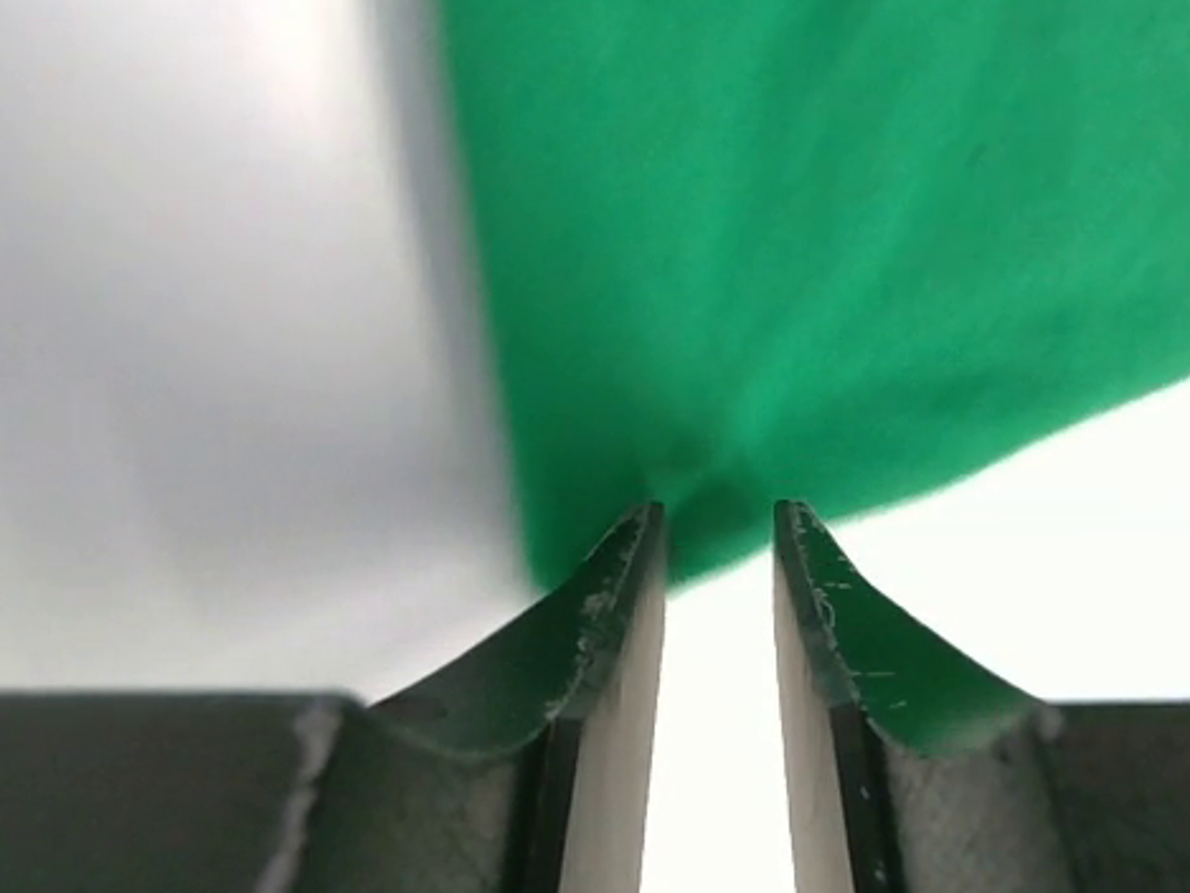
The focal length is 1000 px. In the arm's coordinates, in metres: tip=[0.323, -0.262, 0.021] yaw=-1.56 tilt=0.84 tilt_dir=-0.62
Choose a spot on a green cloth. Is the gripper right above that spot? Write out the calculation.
Green cloth: at (919, 128)
Where the gripper would land: (705, 525)
Offset right in the image: about 0.036 m
Offset up in the image: about 0.058 m
Image right, in the arm's axes = (cos(yaw), sin(yaw)) = (cos(-1.56), sin(-1.56)) = (0.011, -1.000)
Image up, in the arm's axes = (-sin(yaw), cos(yaw)) = (1.000, 0.011)
Move = offset right * image right + offset up * image up = 0.036 * (0.011, -1.000) + 0.058 * (1.000, 0.011) = (0.058, -0.035) m
Goal = tip + move = (0.323, -0.262) + (0.058, -0.035) = (0.381, -0.297) m
Length of the move = sqrt(0.058^2 + (-0.035)^2) = 0.068 m
Lined up (within 0.02 m)? 0.068 >= 0.02, so no
